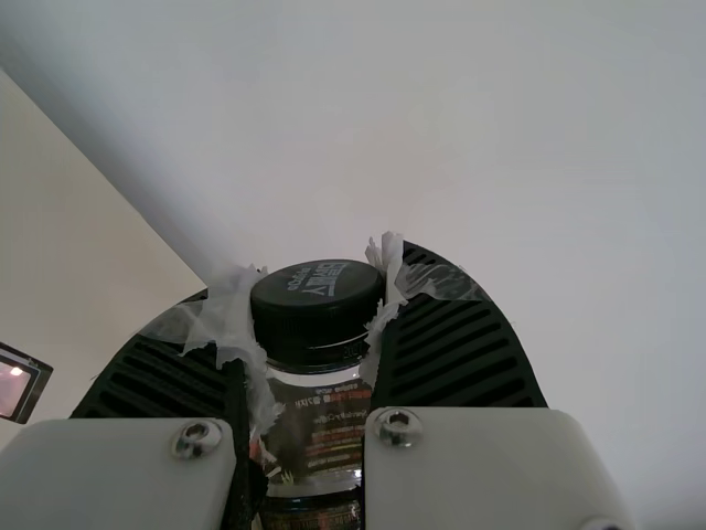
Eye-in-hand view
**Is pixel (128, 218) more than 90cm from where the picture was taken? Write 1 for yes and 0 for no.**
0

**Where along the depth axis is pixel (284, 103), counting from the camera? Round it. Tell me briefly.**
The depth of pixel (284, 103) is 43cm.

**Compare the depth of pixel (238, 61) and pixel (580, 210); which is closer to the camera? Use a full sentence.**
Comparing how far pixel (238, 61) and pixel (580, 210) are from the camera, the nearer is pixel (238, 61).

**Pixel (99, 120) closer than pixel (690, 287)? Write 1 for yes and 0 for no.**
1

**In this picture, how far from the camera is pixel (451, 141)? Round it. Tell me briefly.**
The depth at pixel (451, 141) is 46cm.

